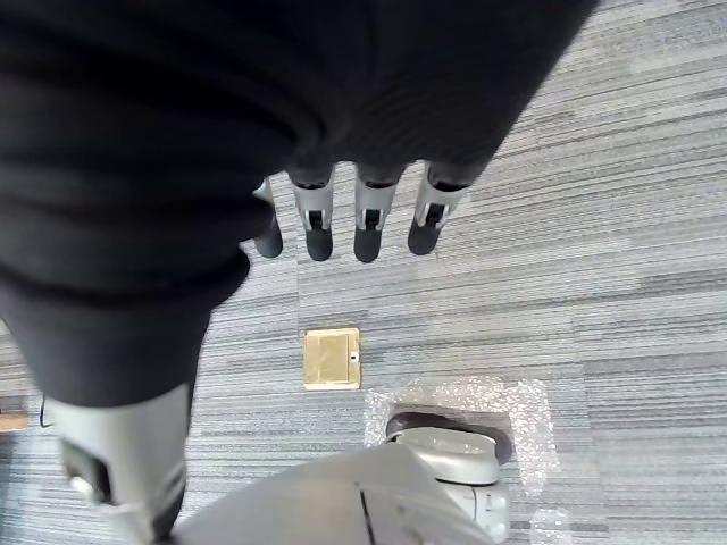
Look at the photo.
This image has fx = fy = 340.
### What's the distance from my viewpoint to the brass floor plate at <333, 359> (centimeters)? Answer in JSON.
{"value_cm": 64.6}

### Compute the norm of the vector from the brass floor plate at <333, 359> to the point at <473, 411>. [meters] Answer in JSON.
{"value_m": 0.257}

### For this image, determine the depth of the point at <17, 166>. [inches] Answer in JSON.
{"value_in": 2.4}

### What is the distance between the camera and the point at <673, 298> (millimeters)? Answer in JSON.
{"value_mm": 545}

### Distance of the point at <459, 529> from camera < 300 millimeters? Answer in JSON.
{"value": true}

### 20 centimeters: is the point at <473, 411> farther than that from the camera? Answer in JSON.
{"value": true}

